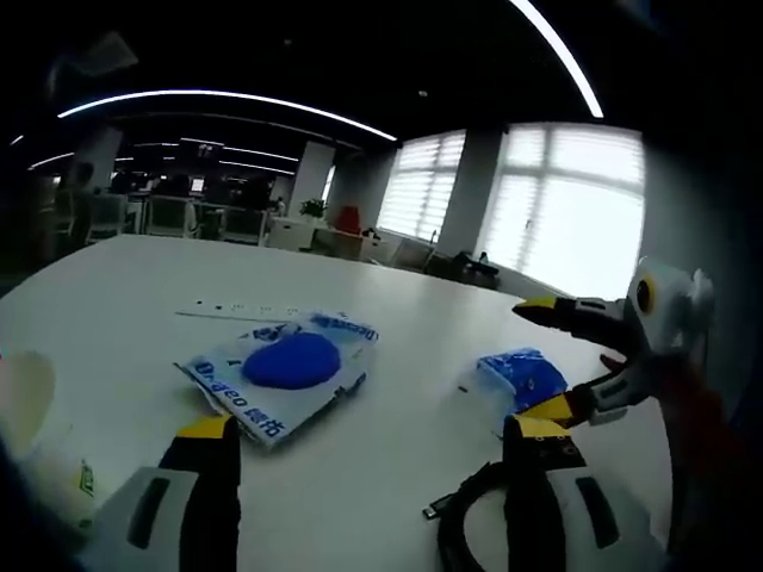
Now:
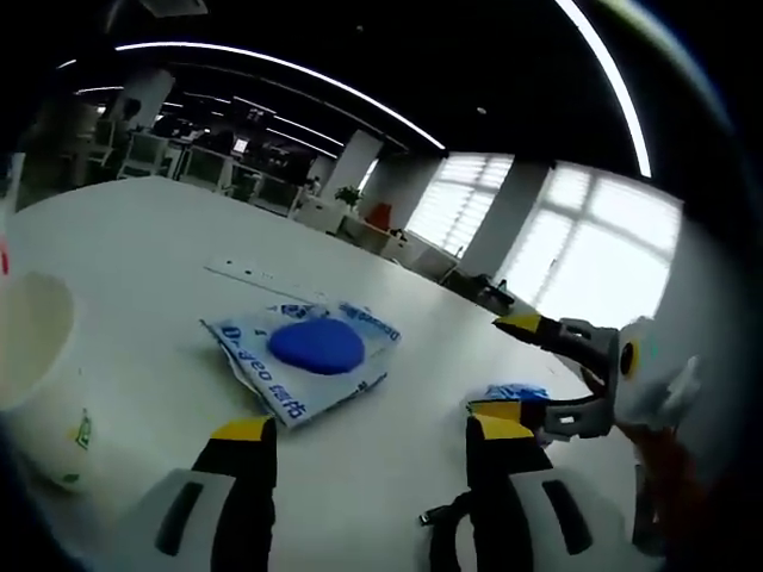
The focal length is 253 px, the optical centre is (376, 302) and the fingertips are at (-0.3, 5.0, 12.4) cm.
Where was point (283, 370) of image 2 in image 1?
[258, 393]
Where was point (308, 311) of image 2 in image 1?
[280, 331]
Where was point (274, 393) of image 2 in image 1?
[250, 417]
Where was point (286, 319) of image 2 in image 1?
[259, 344]
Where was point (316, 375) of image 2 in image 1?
[293, 391]
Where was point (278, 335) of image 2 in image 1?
[251, 361]
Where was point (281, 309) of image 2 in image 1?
[253, 335]
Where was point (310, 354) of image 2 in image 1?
[285, 372]
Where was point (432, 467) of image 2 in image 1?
[428, 457]
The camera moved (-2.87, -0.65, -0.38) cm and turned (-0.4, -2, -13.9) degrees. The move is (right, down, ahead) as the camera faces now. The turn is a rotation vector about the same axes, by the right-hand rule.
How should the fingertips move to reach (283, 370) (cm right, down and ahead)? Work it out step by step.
Same point in image 1: (258, 393)
Lens distortion: too large to triangulate
Estimated depth ≈ 18.3 cm
Right of the camera ≈ -7.3 cm
Down from the camera ≈ 5.3 cm
Offset = (right, down, depth) − fingertips = (-7.3, 5.3, 18.3) − (-0.3, 5.0, 12.4) = (-7.0, 0.3, 5.9) cm
Would closing now pinch that exact spot? no
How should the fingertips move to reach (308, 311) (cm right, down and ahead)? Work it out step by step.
Same point in image 1: (280, 331)
Lens distortion: too large to triangulate
Estimated depth ≈ 29.8 cm
Right of the camera ≈ -8.3 cm
Down from the camera ≈ 1.1 cm
Offset = (right, down, depth) − fingertips = (-8.3, 1.1, 29.8) − (-0.3, 5.0, 12.4) = (-8.0, -3.9, 17.4) cm
Would closing now pinch that exact spot? no
